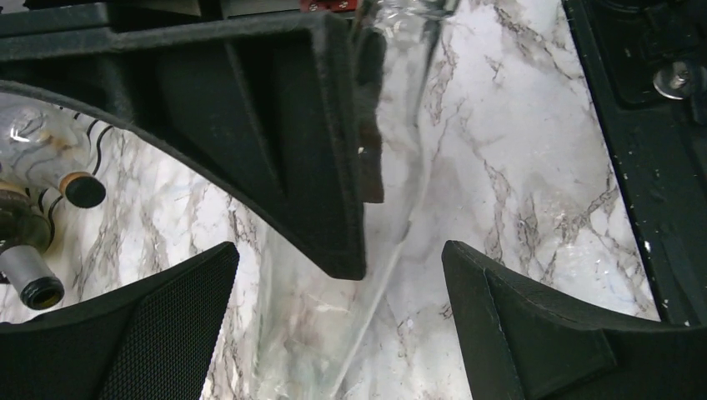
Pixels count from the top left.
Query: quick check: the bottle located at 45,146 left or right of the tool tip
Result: left
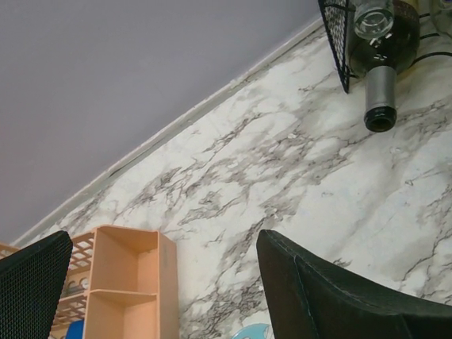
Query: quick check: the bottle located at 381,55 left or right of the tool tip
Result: right
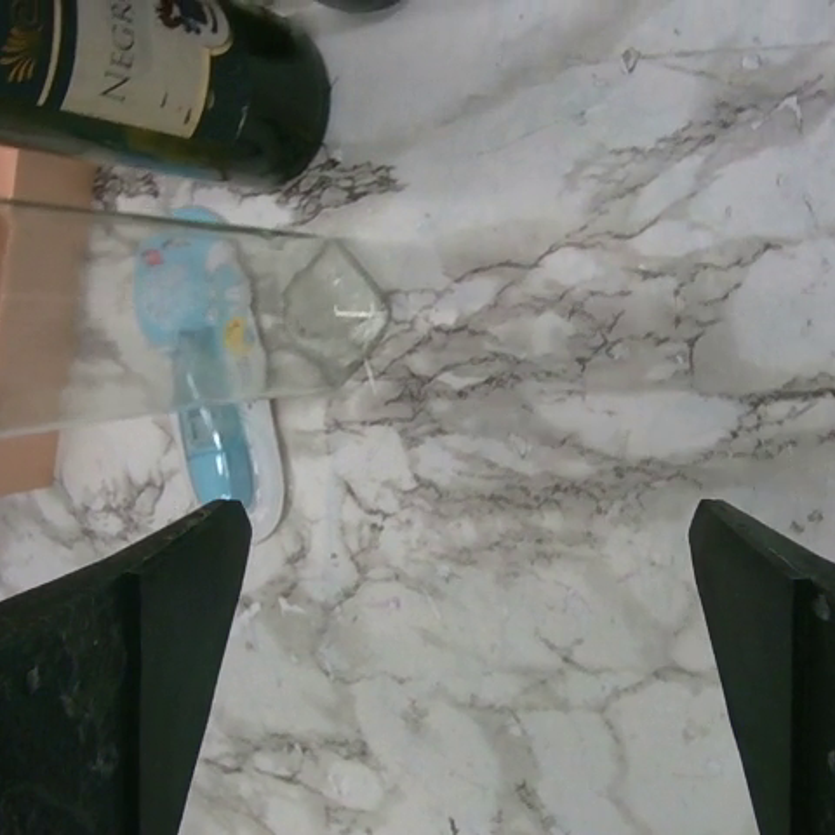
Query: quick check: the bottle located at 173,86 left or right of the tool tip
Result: left
